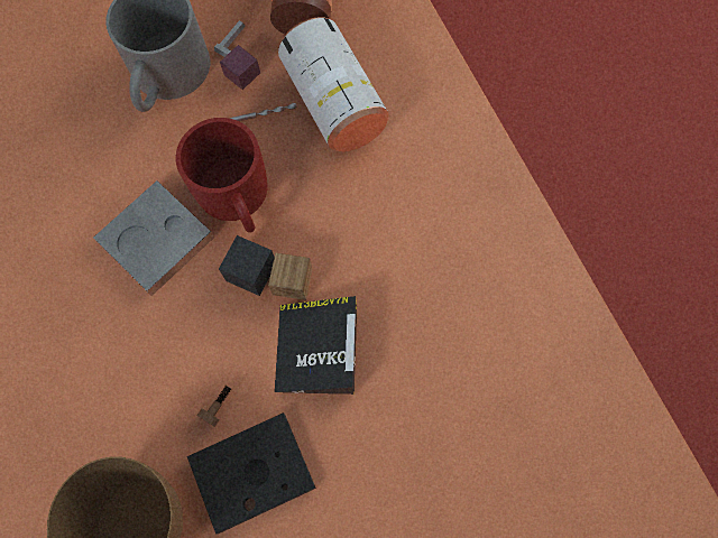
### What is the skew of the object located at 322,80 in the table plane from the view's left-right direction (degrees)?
63

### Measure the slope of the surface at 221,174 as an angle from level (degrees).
0

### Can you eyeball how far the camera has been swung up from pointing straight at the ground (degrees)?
19

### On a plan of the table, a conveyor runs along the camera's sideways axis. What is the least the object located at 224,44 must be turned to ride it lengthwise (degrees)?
56

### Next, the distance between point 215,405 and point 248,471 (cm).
6.5

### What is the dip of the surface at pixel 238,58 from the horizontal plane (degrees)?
0

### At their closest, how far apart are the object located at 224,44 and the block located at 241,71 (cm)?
1.0

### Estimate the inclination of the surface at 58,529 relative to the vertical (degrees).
3

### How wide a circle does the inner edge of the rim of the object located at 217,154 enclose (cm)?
6.8

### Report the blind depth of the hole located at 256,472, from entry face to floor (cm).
0.6

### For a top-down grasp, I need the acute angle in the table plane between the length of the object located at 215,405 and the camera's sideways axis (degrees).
58

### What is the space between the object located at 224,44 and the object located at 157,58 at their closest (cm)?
0.6

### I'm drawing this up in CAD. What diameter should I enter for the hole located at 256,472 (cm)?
2.3

